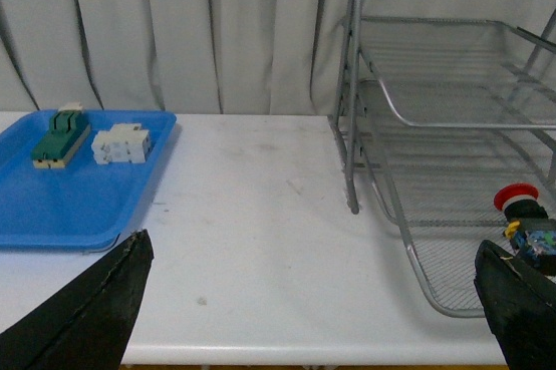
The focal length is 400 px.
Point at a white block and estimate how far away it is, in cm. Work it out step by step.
Location: (121, 145)
Edge pixels: (92, 143), (151, 143)
Apparent size = 151 - 92 = 59 px
True size ≈ 8.1 cm
Distance = focal length × true size / apparent size = 400 × 8.1 / 59 = 54.9 cm
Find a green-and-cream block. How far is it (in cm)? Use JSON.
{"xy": [61, 136], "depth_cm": 60.7}
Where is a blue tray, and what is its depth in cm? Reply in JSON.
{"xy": [10, 208], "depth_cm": 50.9}
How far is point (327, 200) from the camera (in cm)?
52.9
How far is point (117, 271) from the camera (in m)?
0.082
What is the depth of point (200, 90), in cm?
69.7
